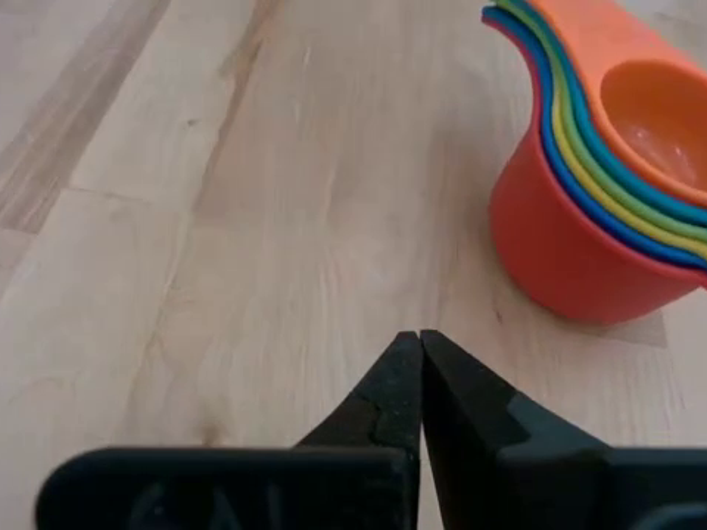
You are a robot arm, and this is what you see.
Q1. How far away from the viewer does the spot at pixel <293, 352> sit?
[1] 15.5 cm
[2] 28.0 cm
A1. 1

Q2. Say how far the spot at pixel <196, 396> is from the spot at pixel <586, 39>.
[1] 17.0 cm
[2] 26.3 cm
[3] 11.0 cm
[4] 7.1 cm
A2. 1

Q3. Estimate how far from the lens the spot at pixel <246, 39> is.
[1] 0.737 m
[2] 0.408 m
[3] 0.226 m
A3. 3

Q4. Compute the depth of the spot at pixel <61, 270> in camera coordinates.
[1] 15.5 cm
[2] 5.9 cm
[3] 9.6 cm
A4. 1

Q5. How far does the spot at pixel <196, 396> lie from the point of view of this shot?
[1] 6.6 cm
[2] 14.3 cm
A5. 2

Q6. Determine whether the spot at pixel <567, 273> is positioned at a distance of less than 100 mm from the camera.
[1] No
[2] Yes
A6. 1

